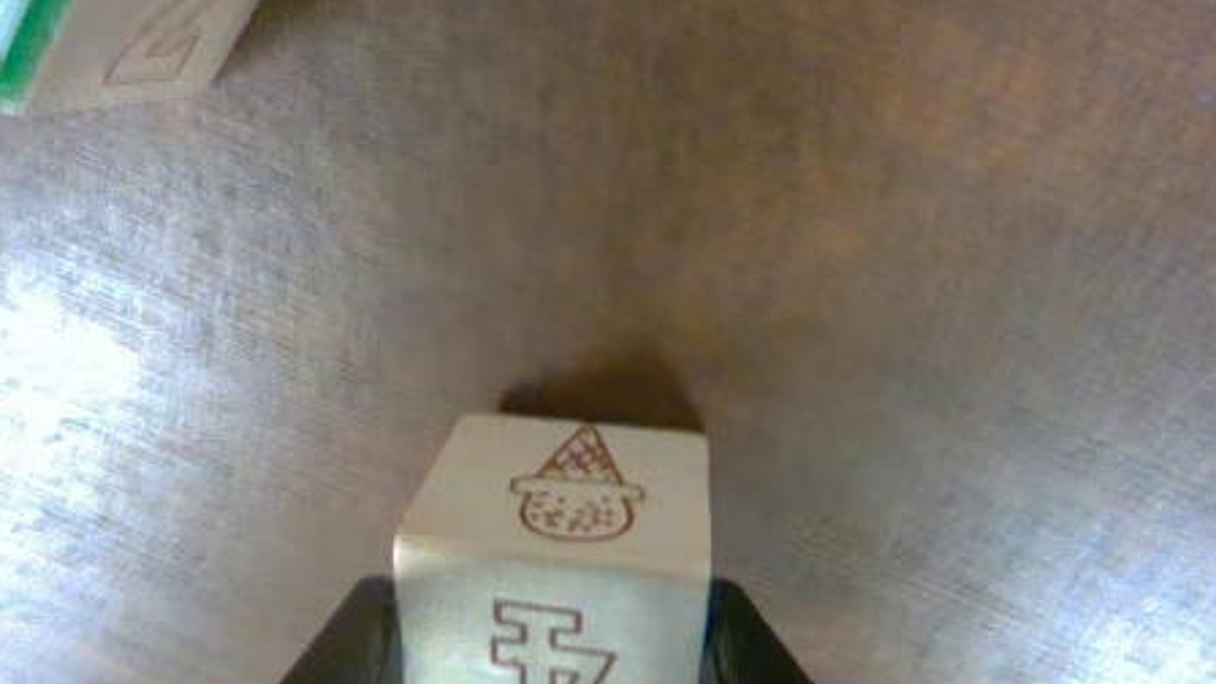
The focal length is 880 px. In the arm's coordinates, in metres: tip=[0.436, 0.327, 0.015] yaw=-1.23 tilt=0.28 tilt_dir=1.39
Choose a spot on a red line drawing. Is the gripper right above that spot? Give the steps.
Red line drawing: pixel (582, 498)
Where the gripper would land: (544, 627)
Gap right in the picture ≈ 0.003 m
Gap up in the picture ≈ 0.015 m
Picture right, in the arm's axes = (cos(yaw), sin(yaw)) = (cos(-1.23), sin(-1.23)) = (0.334, -0.942)
Picture up, in the arm's axes = (-sin(yaw), cos(yaw)) = (0.942, 0.334)
Move = gap right × picture right + gap up × picture up = 0.003 × (0.334, -0.942) + 0.015 × (0.942, 0.334) = (0.015, 0.002) m
Goal = tip + move = (0.436, 0.327) + (0.015, 0.002) = (0.451, 0.329) m
Distance to move = √(0.015² + 0.002²) = 0.015 m
Lined up (within 0.02 m)? 0.015 < 0.02, so yes
